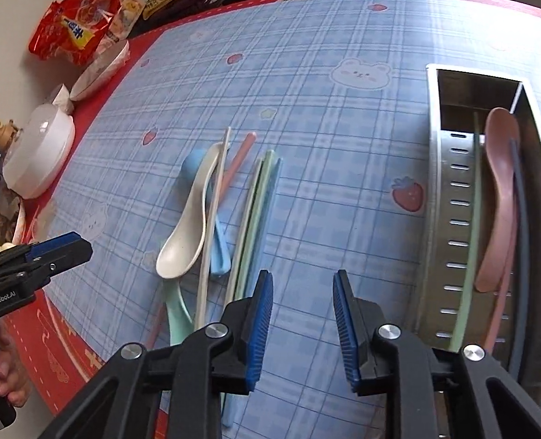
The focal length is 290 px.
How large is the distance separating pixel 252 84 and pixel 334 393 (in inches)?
12.91

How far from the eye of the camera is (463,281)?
15.7 centimetres

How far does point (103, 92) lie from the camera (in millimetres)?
527

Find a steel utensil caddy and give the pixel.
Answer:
(442, 193)

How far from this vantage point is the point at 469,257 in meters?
0.161

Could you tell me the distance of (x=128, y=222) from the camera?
30.0 centimetres

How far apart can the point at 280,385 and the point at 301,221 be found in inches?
4.97

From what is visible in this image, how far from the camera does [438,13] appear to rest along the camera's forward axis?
268 millimetres

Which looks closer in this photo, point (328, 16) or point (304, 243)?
point (304, 243)

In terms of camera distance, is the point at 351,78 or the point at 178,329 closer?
the point at 178,329

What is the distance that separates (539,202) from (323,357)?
187mm

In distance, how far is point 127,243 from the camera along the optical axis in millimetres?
288

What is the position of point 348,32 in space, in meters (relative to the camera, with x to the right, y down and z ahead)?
(0.096, -0.244, 0.304)

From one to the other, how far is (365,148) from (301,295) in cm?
13.1

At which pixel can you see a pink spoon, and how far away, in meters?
[500, 175], 0.156 meters

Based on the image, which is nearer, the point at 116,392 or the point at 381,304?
the point at 116,392

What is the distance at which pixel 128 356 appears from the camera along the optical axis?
0.227 feet

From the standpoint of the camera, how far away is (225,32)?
1.367 feet

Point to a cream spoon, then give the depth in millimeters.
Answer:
(189, 230), 230 millimeters

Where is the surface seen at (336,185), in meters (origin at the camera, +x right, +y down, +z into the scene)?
(0.053, -0.027, 0.223)
